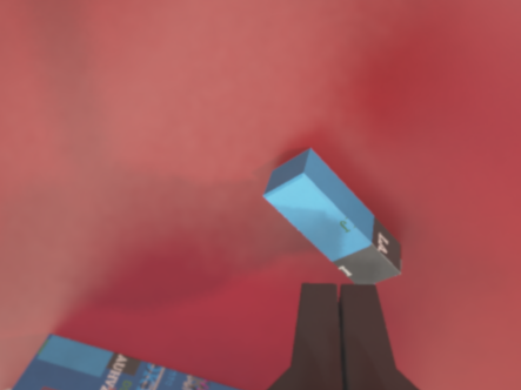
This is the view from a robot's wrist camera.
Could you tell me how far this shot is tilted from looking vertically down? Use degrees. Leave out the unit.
44
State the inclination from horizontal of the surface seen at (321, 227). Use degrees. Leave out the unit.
0
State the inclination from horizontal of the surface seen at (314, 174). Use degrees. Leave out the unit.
89
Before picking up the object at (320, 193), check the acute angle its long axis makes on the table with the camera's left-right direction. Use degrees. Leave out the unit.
46
